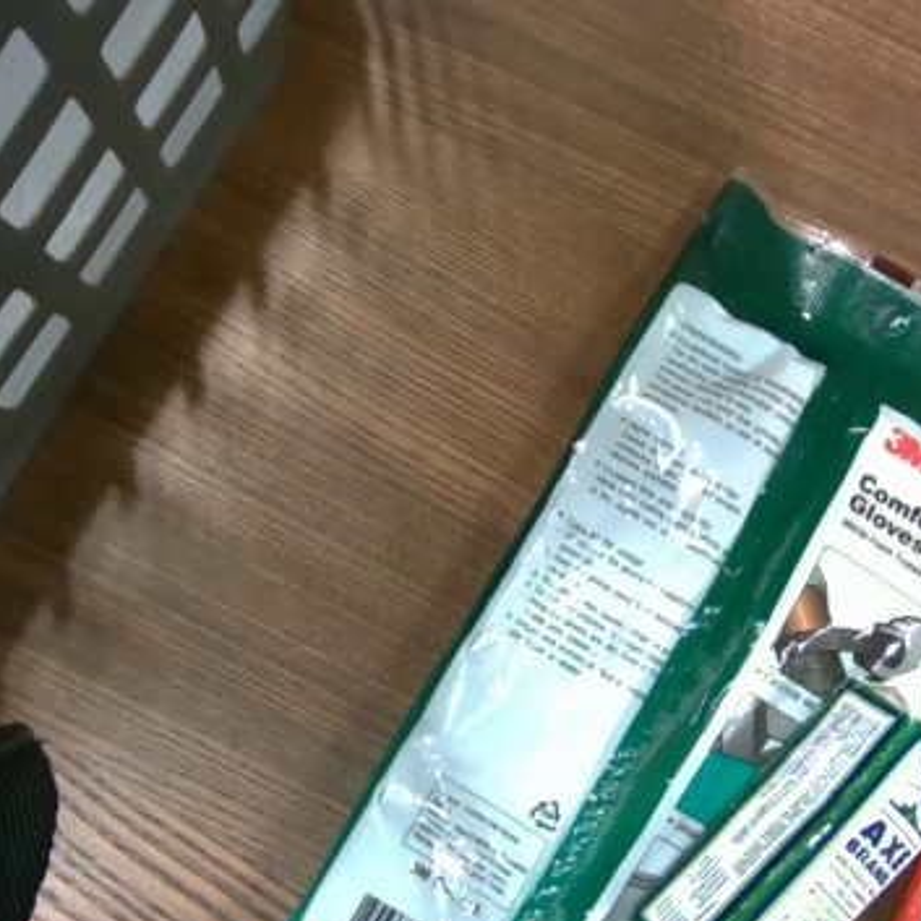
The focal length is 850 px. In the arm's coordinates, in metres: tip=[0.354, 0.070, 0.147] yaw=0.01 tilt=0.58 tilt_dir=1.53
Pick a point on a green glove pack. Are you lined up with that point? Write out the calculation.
Green glove pack: pixel (755, 627)
Going straight down, the gripper lands at: (476, 656)
Error right in the picture ~ 0.077 m
Error up in the picture ~ 0.009 m
Picture right, in the arm's axes = (cos(yaw), sin(yaw)) = (cos(0.01), sin(0.01)) = (1.000, 0.010)
Picture up, in the arm's axes = (-sin(yaw), cos(yaw)) = (-0.010, 1.000)
Move = error right * picture right + error up * picture up = 0.077 * (1.000, 0.010) + 0.009 * (-0.010, 1.000) = (0.077, 0.010) m
Target = tip + move = (0.354, 0.070) + (0.077, 0.010) = (0.431, 0.080) m
Length of the move = sqrt(0.077**2 + 0.010**2) = 0.078 m
Lined up (within 0.02 m)? 0.078 >= 0.02, so no
